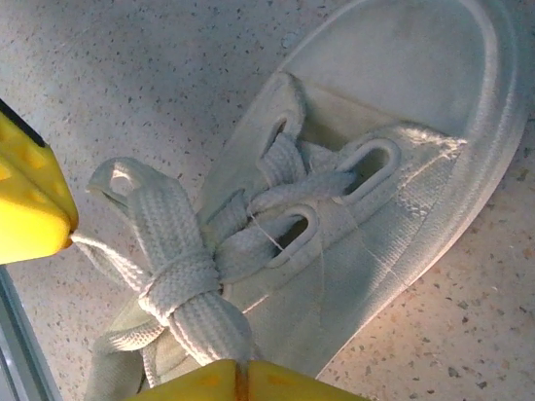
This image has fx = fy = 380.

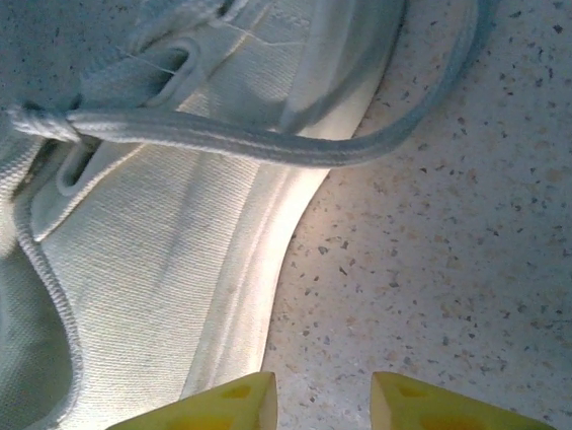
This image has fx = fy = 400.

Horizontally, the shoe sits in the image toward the left.
